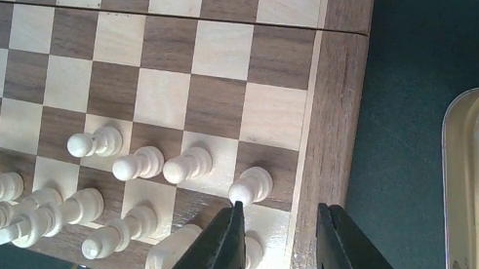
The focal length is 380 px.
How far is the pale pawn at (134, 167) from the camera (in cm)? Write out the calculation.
Actual span ≈ 2.6 cm
Edge pixels: (115, 176), (162, 155)
Apparent span = √((162 − 115)² + (176 − 155)²) = 51 px
Distance from the camera = focal length × actual span / apparent span = 380 × 2.6 / 51 = 19.4 cm
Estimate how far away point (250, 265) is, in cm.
18.1
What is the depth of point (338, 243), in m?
0.071
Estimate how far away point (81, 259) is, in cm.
21.2
